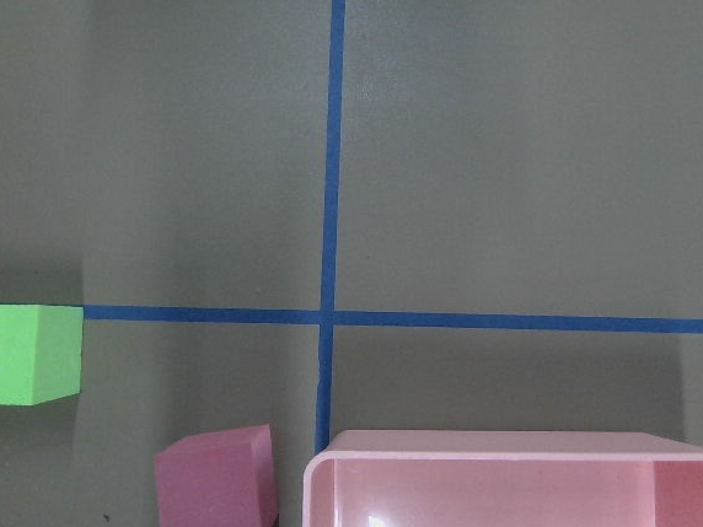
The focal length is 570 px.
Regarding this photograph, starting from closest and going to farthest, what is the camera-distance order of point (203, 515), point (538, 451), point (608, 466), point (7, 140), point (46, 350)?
point (538, 451) < point (203, 515) < point (46, 350) < point (608, 466) < point (7, 140)

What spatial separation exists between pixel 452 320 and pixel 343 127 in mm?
164

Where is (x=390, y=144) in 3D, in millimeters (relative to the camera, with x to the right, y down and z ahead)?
(29, -89, 420)

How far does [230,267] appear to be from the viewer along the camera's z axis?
16.39 inches

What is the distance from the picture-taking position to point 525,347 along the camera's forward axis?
40.6 centimetres

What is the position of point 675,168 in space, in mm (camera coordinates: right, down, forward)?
(241, -70, 414)

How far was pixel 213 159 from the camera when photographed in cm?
42.3

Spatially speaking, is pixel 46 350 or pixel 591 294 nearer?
pixel 46 350

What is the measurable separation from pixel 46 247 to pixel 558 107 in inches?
15.47

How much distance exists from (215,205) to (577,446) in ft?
0.956

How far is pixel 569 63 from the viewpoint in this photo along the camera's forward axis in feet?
1.384

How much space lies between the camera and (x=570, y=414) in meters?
0.402

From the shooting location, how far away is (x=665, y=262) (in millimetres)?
408

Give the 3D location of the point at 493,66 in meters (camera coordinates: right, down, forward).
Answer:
(0.107, -0.148, 0.423)

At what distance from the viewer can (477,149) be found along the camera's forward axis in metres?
0.418

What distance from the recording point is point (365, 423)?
40.5 centimetres

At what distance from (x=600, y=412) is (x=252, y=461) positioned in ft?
0.800

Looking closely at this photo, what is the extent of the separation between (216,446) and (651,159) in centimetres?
36.7

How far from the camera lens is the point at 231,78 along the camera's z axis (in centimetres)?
42.7

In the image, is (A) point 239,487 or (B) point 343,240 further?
(B) point 343,240

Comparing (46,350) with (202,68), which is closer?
(46,350)

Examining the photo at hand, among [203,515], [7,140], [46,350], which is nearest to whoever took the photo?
[203,515]

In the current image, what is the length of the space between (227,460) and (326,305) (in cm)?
12.3
